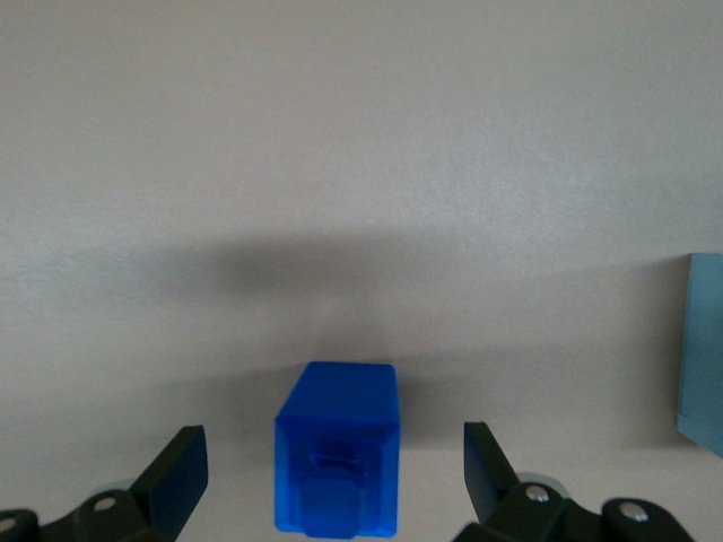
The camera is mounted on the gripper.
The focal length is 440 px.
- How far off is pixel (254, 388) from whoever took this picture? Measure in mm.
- 224 millimetres.
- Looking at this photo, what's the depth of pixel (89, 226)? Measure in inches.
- 8.7 inches.
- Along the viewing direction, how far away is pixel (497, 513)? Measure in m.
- 0.089 metres.
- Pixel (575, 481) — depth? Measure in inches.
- 8.7 inches.
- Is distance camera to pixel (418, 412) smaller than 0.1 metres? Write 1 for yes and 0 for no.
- 0
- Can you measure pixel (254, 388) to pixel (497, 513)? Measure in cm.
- 16.0 centimetres.
